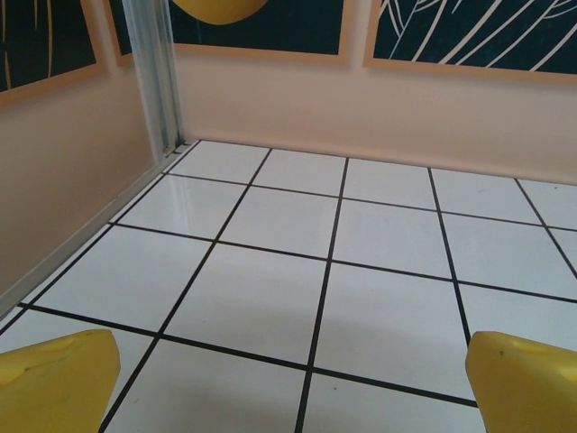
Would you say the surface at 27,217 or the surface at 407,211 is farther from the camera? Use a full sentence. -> Of the surface at 27,217 and the surface at 407,211, the more remote from the camera is the surface at 407,211.
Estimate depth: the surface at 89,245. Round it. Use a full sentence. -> The surface at 89,245 appears at a camera distance of 0.31 m.
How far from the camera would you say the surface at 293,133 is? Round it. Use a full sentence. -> The estimated depth of the surface at 293,133 from the camera is 0.48 m.
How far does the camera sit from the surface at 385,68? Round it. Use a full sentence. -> From the viewpoint of this photo, the surface at 385,68 is 0.42 m away.
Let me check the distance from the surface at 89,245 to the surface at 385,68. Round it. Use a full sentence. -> Going straight from the surface at 89,245 to the surface at 385,68 covers 0.37 m.
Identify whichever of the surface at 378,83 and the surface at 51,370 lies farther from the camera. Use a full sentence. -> Of the two, the surface at 378,83 and the surface at 51,370, the farther is the surface at 378,83.
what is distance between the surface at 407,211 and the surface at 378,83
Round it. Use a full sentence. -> The surface at 378,83 lies at a distance from the surface at 407,211 of about 0.17 m.
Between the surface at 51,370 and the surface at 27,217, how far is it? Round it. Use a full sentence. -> Measured point to point, the surface at 27,217 and the surface at 51,370 are 0.30 m apart.
